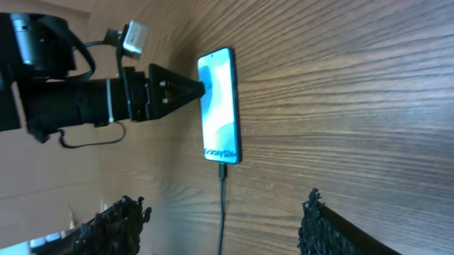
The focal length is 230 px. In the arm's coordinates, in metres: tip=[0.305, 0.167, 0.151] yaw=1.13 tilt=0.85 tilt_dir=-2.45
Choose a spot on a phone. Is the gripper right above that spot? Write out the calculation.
Phone: at (216, 63)
Spot straight below the gripper: (356, 152)
Error right in the image ≈ -0.184 m
Error up in the image ≈ 0.100 m
Image right, in the arm's axes = (cos(yaw), sin(yaw)) = (cos(1.13), sin(1.13)) = (0.427, 0.904)
Image up, in the arm's axes = (-sin(yaw), cos(yaw)) = (-0.904, 0.427)
Move = error right * image right + error up * image up = -0.184 * (0.427, 0.904) + 0.100 * (-0.904, 0.427) = (-0.169, -0.124) m
Goal = tip + move = (0.305, 0.167) + (-0.169, -0.124) = (0.136, 0.043) m
Distance to move = sqrt((-0.169)^2 + (-0.124)^2) = 0.210 m
Lined up (within 0.02 m)? 0.210 >= 0.02, so no
